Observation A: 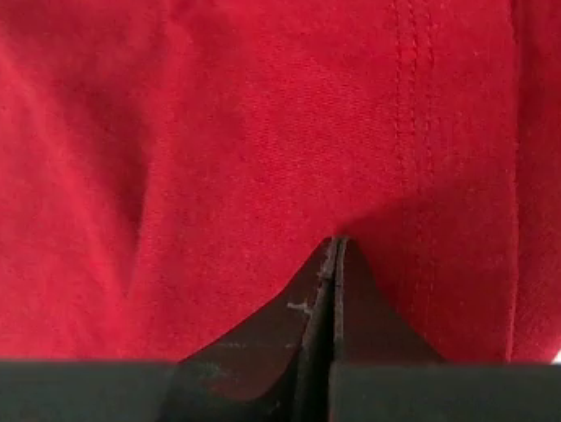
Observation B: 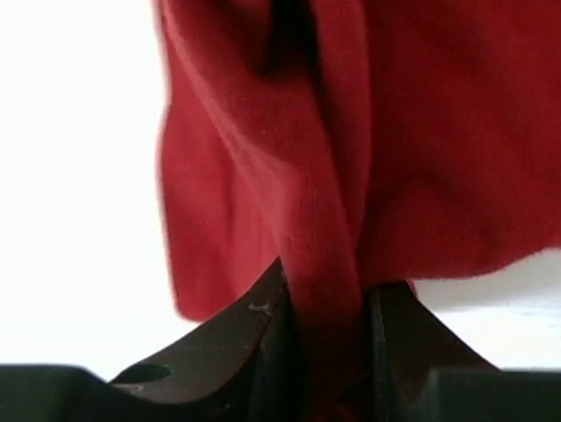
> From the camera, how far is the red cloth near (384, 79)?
Maybe 0.149 meters.
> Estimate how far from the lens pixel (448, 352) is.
Estimated at 0.083 meters.
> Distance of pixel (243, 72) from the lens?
0.106 meters, roughly.
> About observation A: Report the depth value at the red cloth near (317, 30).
0.134 meters, roughly.
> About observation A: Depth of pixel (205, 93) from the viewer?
Pixel (205, 93) sits about 0.149 meters away.
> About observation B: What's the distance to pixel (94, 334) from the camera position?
That's 0.371 meters.
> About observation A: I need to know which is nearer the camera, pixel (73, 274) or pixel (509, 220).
Pixel (509, 220) sits closer.
